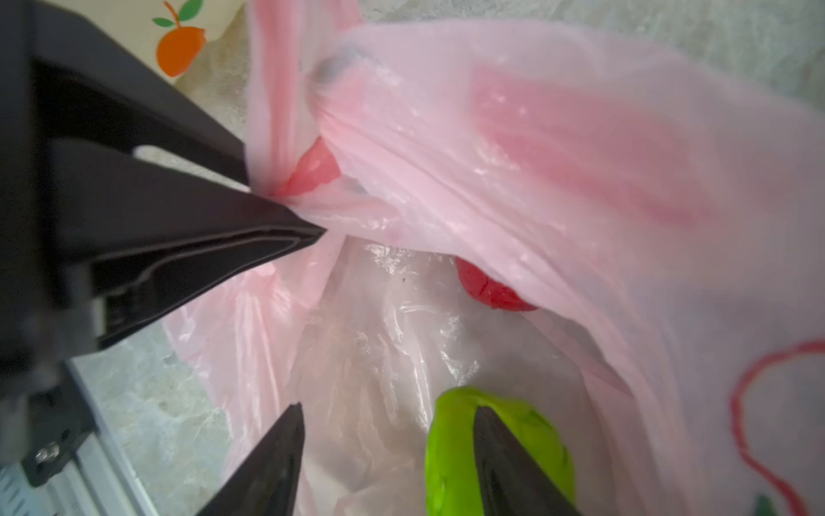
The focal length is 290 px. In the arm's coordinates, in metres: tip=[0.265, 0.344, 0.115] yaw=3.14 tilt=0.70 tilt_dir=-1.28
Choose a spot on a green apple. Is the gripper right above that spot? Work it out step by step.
Green apple: at (450, 441)
Going straight down, the gripper lands at: (431, 372)
Error right in the image ≈ 0.014 m
Error up in the image ≈ -0.024 m
Image right, in the arm's axes = (cos(yaw), sin(yaw)) = (cos(3.14), sin(3.14)) = (-1.000, 0.002)
Image up, in the arm's axes = (-sin(yaw), cos(yaw)) = (-0.002, -1.000)
Move = error right × image right + error up × image up = 0.014 × (-1.000, 0.002) + (-0.024) × (-0.002, -1.000) = (-0.014, 0.024) m
New position = tip + move = (0.265, 0.344) + (-0.014, 0.024) = (0.251, 0.368) m
Distance to move = √((-0.014)² + 0.024²) = 0.028 m
Lined up (within 0.02 m)? 0.028 ≥ 0.02, so no
